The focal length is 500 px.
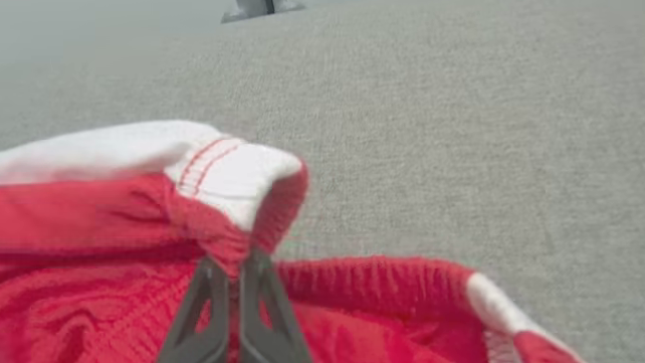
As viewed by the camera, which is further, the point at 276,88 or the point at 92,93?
the point at 92,93

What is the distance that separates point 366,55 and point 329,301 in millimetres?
163

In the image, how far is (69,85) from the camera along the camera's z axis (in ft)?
1.025

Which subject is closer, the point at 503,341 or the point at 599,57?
the point at 503,341

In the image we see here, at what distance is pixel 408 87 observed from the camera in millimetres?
242

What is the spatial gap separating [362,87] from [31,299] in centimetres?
17.3

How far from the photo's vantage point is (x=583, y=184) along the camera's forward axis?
0.185m

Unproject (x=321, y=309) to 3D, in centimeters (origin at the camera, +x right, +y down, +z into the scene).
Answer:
(0.0, 3.6, 14.2)

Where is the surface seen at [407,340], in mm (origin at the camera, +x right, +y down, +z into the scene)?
(22, 42, 134)

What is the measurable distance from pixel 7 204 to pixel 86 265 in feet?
0.101

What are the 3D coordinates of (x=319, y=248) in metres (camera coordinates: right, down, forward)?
(-0.001, 0.024, 0.175)

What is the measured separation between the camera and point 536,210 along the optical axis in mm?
178

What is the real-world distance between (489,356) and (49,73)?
0.342m

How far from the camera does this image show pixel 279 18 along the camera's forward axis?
342mm

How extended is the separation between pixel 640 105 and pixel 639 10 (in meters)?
0.082

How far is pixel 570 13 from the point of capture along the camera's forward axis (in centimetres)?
27.6

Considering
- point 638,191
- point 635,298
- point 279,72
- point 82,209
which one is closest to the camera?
point 82,209

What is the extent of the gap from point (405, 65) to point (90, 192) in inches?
6.94

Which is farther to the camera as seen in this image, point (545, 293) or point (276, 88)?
point (276, 88)

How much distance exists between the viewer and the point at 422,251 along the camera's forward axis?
0.170 meters

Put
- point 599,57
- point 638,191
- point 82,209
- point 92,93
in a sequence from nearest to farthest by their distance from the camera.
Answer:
point 82,209 → point 638,191 → point 599,57 → point 92,93

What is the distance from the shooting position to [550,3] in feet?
0.948

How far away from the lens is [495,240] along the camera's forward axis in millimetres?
171
